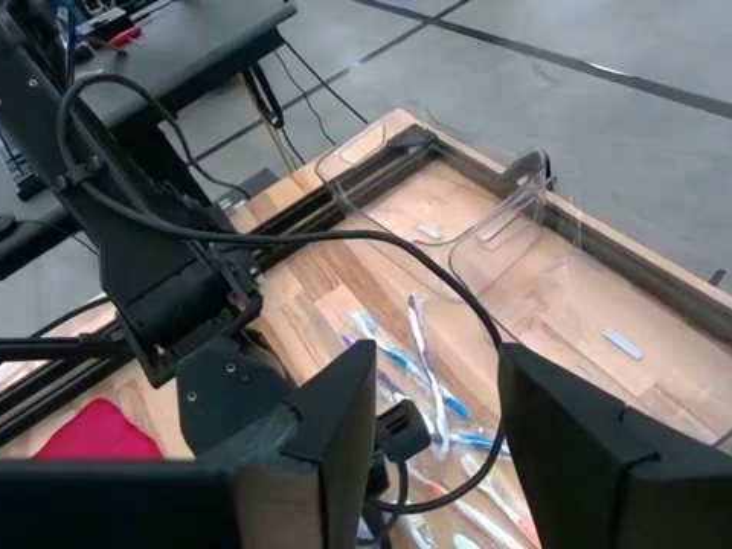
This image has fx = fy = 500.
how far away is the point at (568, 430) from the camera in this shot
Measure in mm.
71
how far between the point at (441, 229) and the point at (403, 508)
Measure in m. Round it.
0.34
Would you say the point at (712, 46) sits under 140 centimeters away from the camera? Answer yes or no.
no
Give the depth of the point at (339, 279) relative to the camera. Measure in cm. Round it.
63
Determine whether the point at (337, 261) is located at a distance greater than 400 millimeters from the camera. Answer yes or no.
yes
